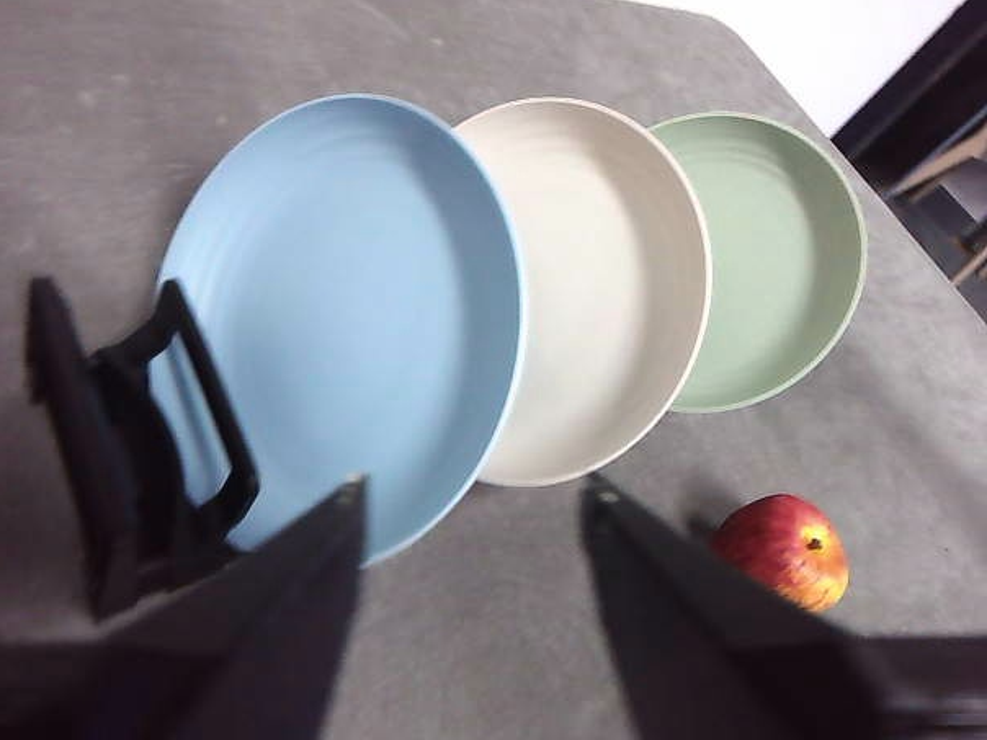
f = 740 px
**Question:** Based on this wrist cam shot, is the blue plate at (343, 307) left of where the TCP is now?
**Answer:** yes

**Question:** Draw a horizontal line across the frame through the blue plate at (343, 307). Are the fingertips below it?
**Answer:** Yes.

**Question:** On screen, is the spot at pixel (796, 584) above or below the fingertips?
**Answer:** The spot at pixel (796, 584) appears below the fingertips in the camera image.

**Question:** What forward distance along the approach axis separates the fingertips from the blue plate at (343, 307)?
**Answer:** I'd say 208 mm.

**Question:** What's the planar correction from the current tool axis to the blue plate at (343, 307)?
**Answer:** It's 60 mm to the left and 29 mm down.

